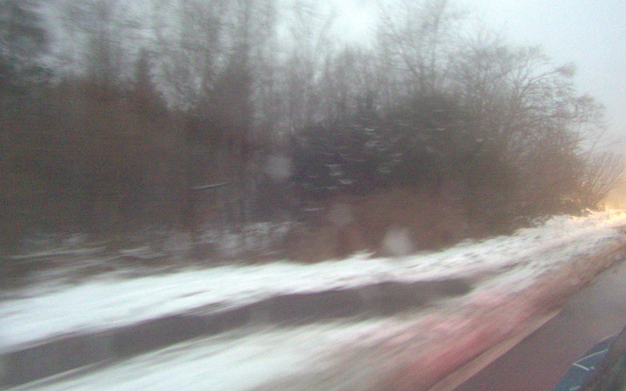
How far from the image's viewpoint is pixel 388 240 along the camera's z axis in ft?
26.3

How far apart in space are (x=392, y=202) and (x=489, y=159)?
4.23 metres

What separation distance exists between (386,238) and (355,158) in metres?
3.09

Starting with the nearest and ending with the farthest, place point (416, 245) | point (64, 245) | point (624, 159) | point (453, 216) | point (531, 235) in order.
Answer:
1. point (64, 245)
2. point (416, 245)
3. point (453, 216)
4. point (531, 235)
5. point (624, 159)

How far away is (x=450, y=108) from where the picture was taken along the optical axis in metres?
12.7

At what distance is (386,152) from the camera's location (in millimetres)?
11859

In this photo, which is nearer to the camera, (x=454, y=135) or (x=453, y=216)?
(x=453, y=216)

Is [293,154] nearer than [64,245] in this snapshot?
No

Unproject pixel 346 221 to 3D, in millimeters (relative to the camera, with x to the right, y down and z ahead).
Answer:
(718, 525, 7777)

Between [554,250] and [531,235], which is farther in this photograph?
[531,235]

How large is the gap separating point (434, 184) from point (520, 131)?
635cm

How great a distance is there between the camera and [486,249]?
28.1 feet

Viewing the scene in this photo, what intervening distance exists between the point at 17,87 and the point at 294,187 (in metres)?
10.1

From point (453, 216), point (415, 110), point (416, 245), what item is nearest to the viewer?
point (416, 245)

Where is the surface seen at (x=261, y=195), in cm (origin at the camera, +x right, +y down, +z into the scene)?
(-178, 0, 1245)

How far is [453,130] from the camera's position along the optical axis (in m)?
11.6

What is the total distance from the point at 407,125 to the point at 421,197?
3.37 m

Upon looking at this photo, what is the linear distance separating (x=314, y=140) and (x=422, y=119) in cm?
379

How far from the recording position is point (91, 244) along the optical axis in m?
6.33

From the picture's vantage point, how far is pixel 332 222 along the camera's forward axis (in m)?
7.68

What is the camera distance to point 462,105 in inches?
528

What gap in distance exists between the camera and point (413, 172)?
11.5 metres

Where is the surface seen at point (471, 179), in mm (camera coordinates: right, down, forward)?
(4879, -469, 11343)
